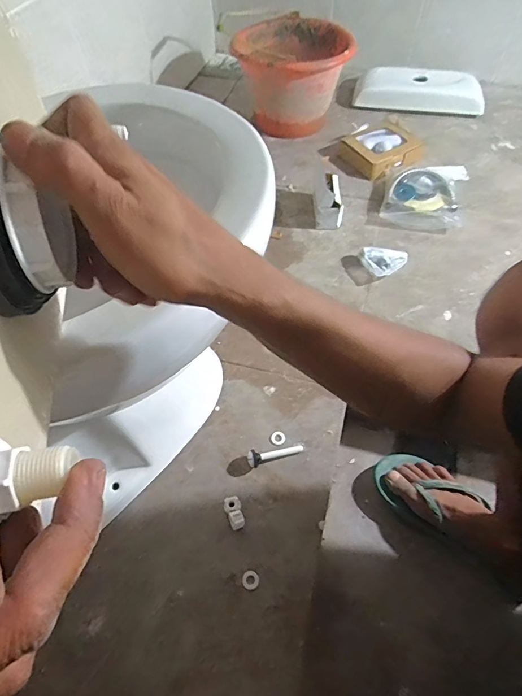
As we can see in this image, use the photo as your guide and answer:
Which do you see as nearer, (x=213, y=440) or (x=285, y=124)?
(x=213, y=440)

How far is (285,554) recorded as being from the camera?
54.2 cm

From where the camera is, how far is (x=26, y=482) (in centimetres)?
16.2

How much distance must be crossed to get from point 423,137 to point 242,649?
3.660 ft

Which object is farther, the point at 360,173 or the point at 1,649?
the point at 360,173

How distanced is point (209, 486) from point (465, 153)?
0.999m

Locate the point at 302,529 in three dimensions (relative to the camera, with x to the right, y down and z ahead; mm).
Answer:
(57, 247, 558)

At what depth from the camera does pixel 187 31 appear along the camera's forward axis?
1.158 metres

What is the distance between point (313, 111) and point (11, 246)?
3.240 feet

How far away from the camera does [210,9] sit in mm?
1241

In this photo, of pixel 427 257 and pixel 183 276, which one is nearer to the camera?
pixel 183 276

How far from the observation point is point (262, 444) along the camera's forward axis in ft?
2.040

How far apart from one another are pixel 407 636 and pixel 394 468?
222 mm

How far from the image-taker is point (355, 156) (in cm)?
95.9

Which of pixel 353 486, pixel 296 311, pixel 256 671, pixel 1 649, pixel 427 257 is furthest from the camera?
pixel 427 257

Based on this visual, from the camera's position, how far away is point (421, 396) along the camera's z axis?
0.308 metres

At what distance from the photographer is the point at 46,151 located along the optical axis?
0.164 m

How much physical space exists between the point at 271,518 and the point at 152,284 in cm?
45.7

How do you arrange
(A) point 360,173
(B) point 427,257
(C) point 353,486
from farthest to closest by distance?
(A) point 360,173 → (B) point 427,257 → (C) point 353,486

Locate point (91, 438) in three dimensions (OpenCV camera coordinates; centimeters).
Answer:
(-21.9, 11.7, 52.8)

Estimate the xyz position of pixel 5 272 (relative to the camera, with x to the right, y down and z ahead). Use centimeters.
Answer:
(-11.0, -3.3, 17.5)

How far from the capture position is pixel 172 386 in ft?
2.048

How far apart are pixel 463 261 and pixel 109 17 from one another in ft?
3.049
